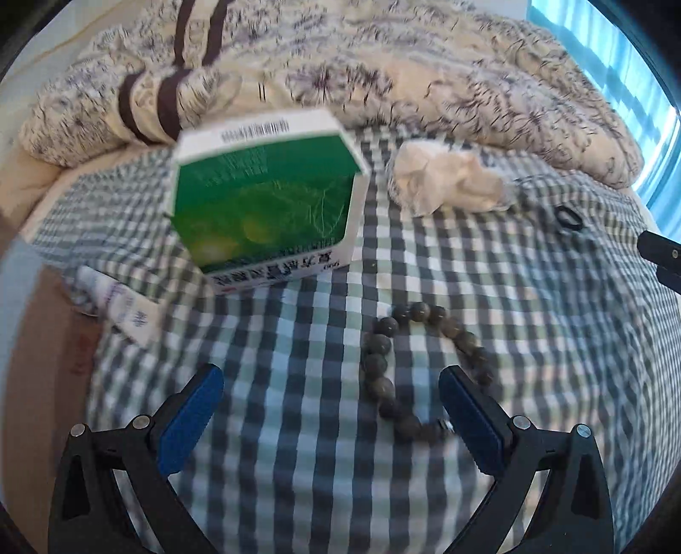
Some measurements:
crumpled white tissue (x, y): (443,179)
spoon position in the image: not in this picture
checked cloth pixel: (298,469)
